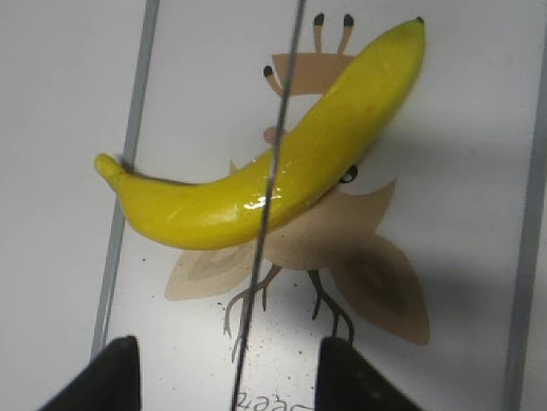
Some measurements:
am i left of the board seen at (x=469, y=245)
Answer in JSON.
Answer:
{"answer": true}
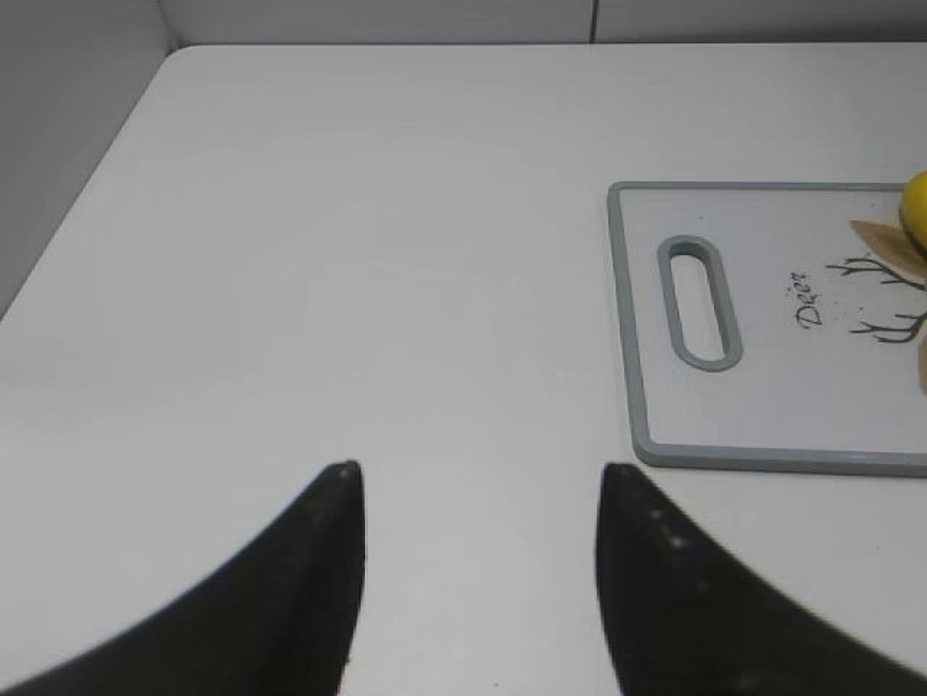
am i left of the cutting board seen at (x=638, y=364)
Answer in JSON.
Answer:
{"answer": true}
